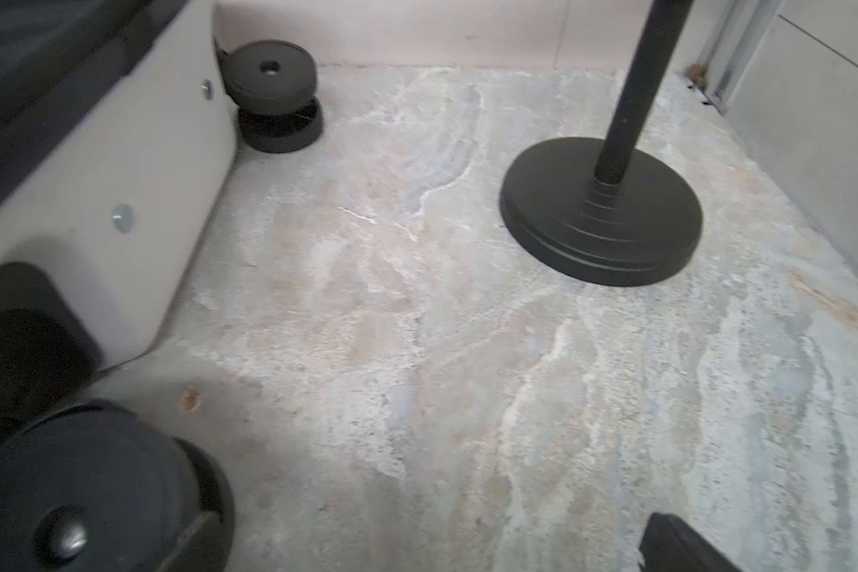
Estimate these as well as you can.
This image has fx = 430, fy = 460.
how far forward along the approach axis is the white shell at pixel x=151, y=196 relative to the finger tips
Answer:
0.123 metres
I'm trying to aim at the white shell at pixel x=151, y=196 — tell me the sideways and up/down shift.
Answer:
left by 0.126 metres, up by 0.034 metres
how much left or right till im lined up with the black wheel at pixel x=78, y=519
Answer:
left by 0.098 metres
how far do I still have to push forward to be even with the black wheel at pixel x=78, y=519
Answer:
0.015 metres
